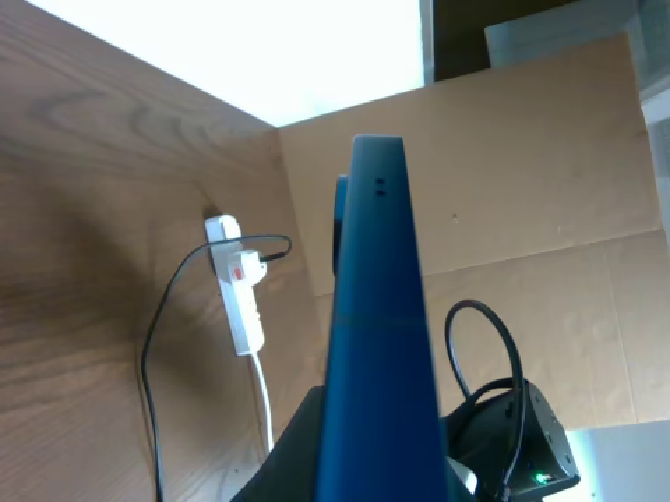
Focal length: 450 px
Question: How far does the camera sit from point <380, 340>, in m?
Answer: Roughly 0.073 m.

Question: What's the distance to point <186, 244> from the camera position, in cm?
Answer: Somewhere near 60.1 cm.

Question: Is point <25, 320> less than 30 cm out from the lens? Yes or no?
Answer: no

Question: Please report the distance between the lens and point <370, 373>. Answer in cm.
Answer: 6.8 cm or so.

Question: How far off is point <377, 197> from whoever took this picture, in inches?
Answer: Maybe 4.1 in.

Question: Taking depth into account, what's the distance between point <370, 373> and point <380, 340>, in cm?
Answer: I get 0.6 cm.

